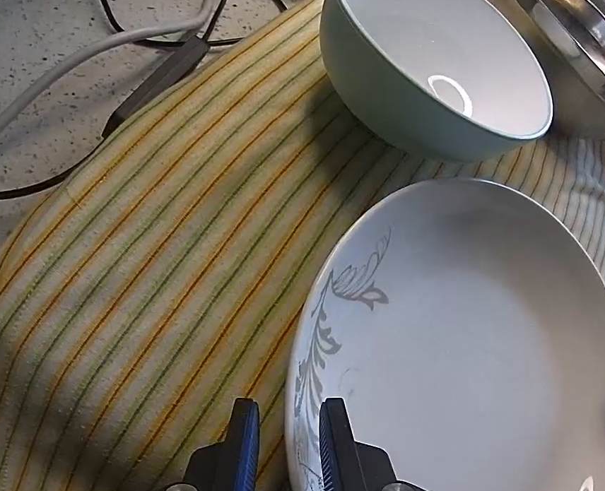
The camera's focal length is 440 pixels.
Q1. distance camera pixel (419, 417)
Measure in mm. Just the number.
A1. 148

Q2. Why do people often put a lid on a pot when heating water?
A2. A lid traps heat and steam, so the water boils sooner.

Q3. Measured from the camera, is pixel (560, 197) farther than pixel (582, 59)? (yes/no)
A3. Yes.

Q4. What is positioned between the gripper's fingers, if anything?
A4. The rim of the white plate with the grey leafy pattern is between the fingers.

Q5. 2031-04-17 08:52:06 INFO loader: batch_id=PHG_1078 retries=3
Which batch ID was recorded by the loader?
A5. The loader recorded batch ID PHG_1078.

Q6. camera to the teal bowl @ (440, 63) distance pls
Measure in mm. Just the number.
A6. 200

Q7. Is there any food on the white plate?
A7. No, it's empty.

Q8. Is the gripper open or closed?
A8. It's open.

